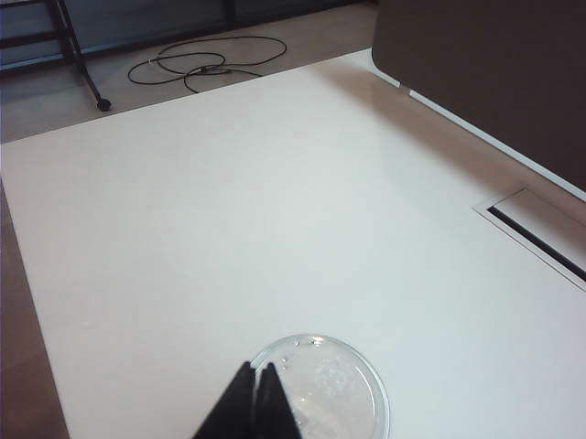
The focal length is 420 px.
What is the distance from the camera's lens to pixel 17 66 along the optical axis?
7.451ft

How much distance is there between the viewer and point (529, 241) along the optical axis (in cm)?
55.3

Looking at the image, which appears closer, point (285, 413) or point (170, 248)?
point (285, 413)

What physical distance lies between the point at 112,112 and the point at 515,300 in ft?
6.808

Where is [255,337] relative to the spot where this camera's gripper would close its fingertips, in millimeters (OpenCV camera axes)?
(-36, 91, 348)

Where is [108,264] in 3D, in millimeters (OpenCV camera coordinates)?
(-230, 57, 508)

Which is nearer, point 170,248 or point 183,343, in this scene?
point 183,343

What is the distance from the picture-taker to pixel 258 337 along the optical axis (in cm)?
44.4

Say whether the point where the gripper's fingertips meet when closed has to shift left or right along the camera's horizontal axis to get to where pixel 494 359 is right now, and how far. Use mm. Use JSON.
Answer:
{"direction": "right", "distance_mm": 212}

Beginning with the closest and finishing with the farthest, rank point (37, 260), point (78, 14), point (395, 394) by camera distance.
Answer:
point (395, 394), point (37, 260), point (78, 14)

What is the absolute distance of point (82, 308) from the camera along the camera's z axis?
0.463 meters

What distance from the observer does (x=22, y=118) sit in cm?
199.9

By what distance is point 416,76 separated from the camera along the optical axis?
78.7cm

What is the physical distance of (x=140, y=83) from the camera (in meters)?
2.308

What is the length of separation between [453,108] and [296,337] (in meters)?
0.604

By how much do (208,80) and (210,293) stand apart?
211.1 centimetres

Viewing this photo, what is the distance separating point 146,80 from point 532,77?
2165 mm

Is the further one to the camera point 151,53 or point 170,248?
point 151,53

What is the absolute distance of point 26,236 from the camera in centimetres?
53.5

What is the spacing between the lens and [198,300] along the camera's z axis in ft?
1.558

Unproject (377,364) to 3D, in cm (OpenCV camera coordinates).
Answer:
(8.1, 14.9, 42.4)

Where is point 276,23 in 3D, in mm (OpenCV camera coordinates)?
(-159, -1402, 3004)

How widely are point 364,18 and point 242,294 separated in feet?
10.199

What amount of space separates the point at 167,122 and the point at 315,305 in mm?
451

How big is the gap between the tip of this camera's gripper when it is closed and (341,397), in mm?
177

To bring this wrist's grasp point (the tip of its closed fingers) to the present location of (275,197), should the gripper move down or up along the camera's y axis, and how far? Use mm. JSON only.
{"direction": "up", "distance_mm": 68}

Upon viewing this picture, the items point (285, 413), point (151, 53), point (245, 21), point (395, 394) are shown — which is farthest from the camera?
point (245, 21)
